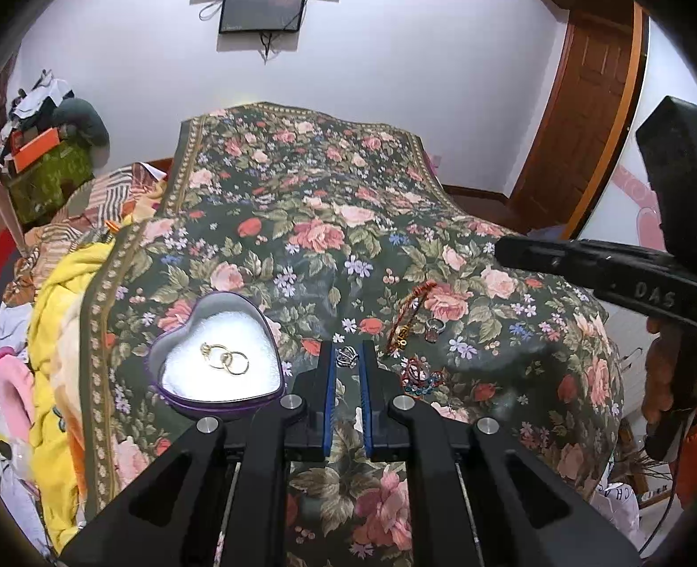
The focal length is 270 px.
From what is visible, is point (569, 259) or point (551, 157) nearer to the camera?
point (569, 259)

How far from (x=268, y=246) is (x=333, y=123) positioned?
2.055 ft

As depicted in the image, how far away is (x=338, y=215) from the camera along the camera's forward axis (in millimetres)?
333

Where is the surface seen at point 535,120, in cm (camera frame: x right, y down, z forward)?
(149.6, -129.3, 149.5)

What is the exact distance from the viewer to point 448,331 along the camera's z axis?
0.845 ft

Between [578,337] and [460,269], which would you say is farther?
[460,269]

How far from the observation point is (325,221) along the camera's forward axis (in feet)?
1.035

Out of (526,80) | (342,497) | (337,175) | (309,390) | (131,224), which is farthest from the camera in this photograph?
(526,80)

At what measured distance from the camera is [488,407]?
0.194 metres

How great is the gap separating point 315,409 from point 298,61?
60.37 inches

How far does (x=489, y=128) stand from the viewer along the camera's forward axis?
5.172 ft

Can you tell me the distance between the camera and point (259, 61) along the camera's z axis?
97.3 cm

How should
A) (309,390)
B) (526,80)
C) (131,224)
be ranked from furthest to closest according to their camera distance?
(526,80) > (131,224) > (309,390)

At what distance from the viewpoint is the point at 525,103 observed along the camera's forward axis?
1432mm

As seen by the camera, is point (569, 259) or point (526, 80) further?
point (526, 80)

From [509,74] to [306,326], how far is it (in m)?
2.164

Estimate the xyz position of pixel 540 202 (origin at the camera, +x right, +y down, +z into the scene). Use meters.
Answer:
(1.447, -0.609, 1.611)

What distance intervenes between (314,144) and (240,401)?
0.677 meters

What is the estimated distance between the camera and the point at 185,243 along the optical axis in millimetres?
270

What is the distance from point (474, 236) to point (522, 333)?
165mm

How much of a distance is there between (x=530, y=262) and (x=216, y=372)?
0.204 meters

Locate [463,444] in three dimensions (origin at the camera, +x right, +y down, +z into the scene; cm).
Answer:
(3.2, 4.5, 6.1)

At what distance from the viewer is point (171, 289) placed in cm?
22.6
